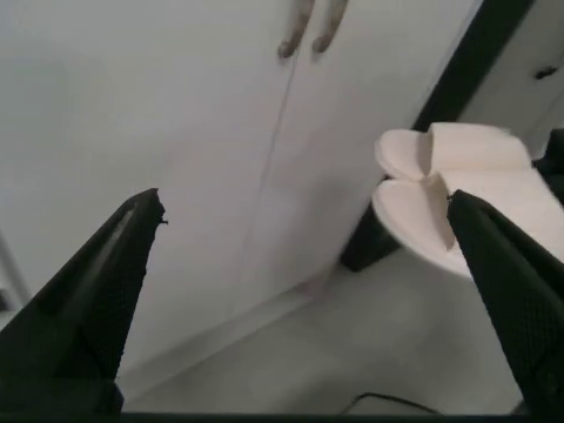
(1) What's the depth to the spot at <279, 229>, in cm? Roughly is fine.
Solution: Its depth is about 35 cm.
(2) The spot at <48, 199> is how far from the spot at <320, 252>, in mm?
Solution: ~329 mm
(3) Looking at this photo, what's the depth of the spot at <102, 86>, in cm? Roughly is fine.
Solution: Around 16 cm.
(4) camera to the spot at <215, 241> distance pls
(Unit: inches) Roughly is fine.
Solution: 12 in from the camera.
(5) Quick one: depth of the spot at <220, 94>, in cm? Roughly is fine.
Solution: About 21 cm.
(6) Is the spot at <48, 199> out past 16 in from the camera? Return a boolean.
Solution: false
